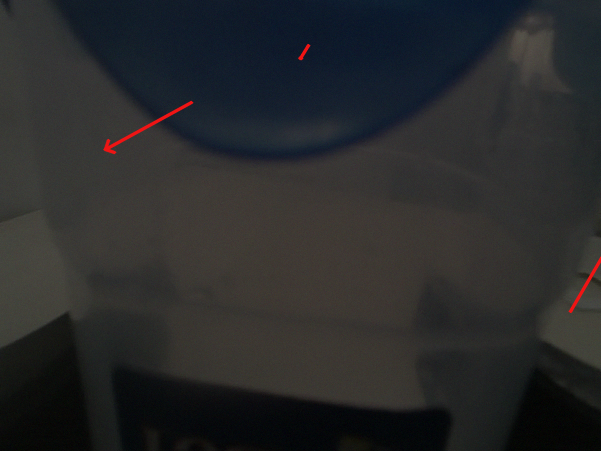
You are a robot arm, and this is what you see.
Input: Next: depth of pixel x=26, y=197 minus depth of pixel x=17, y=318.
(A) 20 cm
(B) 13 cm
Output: (A)
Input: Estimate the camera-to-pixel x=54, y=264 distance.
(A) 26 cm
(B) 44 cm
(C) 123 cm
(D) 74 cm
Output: (B)
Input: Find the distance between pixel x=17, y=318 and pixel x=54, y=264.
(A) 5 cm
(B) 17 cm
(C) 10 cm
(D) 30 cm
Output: (C)
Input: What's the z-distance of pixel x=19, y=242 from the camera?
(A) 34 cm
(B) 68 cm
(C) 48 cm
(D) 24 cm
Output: (C)
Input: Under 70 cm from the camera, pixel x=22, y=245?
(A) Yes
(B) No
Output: (A)
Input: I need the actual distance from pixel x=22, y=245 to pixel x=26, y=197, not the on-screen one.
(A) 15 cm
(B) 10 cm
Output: (B)
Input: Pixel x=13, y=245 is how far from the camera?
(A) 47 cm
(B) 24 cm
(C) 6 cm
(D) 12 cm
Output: (A)
